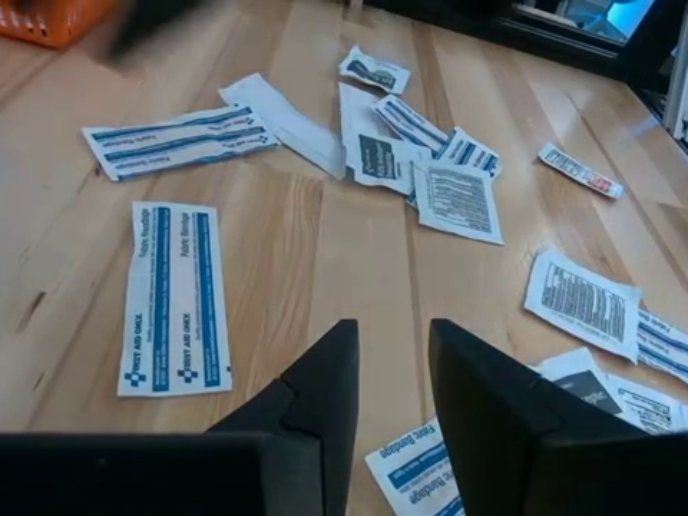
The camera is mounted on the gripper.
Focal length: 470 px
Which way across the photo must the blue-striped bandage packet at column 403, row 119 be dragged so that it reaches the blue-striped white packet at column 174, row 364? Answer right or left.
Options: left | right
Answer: left
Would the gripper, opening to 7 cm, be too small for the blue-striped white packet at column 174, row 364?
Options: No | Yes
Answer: No
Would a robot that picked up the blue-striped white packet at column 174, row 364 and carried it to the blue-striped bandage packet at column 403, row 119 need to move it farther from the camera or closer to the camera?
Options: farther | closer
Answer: farther
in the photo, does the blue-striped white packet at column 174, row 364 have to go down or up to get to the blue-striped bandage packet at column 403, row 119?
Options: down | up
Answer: up
